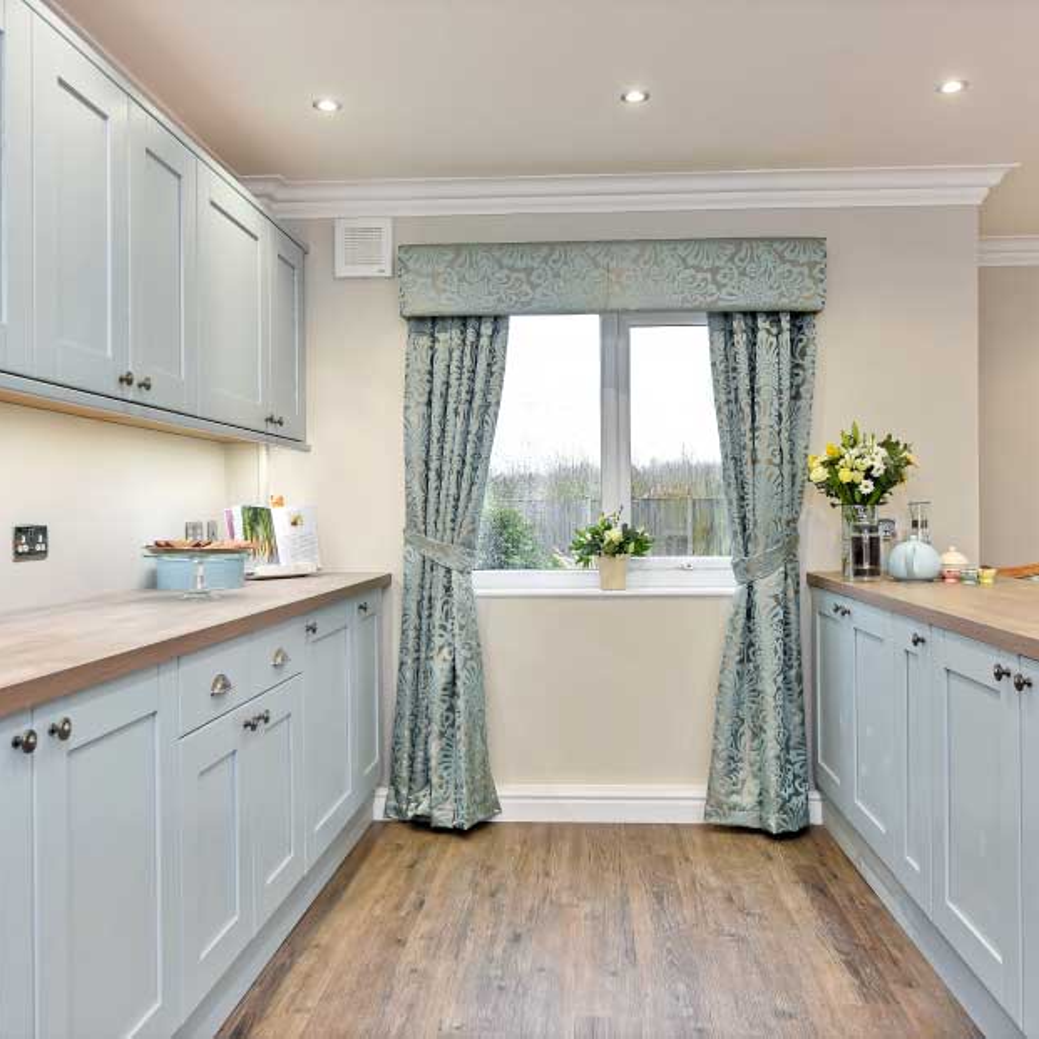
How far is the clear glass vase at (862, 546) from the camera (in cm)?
298.6
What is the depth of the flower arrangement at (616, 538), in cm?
331.2
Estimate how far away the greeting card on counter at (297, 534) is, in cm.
309.8
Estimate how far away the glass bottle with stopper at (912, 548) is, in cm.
287.3
